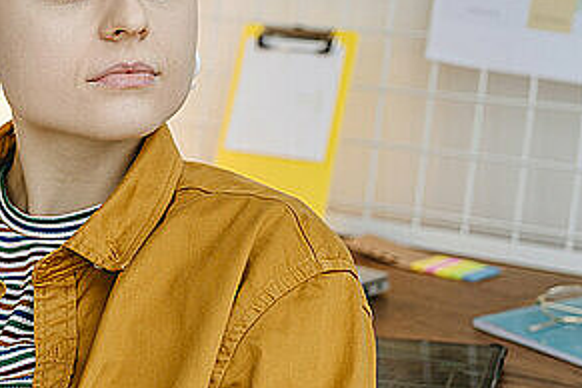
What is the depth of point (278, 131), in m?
1.774
